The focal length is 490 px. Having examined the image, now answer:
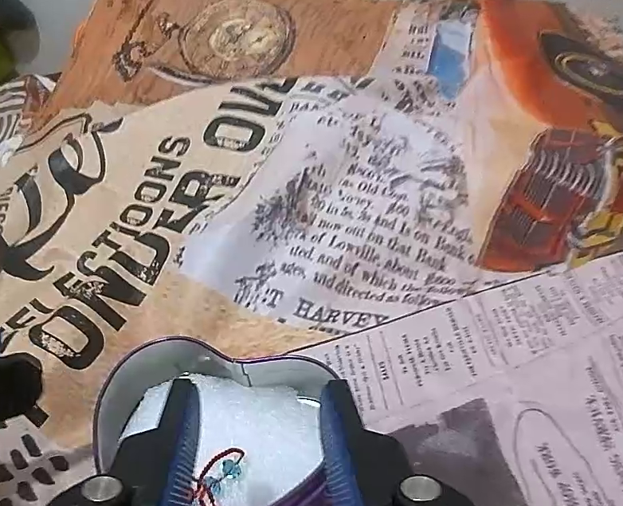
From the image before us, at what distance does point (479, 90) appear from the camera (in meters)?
0.471

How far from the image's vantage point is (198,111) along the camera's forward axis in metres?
0.329

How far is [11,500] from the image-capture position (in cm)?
15.1

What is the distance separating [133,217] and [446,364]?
0.206 metres

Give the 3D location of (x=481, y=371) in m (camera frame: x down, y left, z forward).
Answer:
(0.051, -0.076, 0.205)

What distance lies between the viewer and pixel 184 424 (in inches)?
3.77

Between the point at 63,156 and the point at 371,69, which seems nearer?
the point at 63,156

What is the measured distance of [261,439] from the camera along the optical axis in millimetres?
174

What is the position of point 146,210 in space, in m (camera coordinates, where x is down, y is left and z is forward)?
(-0.027, 0.103, 0.297)

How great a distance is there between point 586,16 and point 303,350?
2.023ft

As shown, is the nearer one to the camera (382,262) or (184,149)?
(382,262)

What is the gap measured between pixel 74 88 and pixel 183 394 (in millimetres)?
536

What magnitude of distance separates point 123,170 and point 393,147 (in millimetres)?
181

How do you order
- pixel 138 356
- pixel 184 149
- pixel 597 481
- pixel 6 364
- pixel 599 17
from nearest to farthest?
pixel 6 364
pixel 597 481
pixel 138 356
pixel 184 149
pixel 599 17

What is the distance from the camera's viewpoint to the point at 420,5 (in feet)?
2.228

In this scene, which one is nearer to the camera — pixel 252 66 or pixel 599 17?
pixel 252 66

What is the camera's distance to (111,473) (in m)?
0.077

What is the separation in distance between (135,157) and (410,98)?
266 mm

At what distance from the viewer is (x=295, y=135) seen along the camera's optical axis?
29.4 cm

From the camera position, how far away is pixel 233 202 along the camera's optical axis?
0.275m

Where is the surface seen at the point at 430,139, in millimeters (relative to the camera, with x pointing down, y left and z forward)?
(-72, -77, 302)

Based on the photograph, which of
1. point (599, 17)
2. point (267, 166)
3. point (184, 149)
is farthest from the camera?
point (599, 17)

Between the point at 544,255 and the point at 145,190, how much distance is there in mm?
249
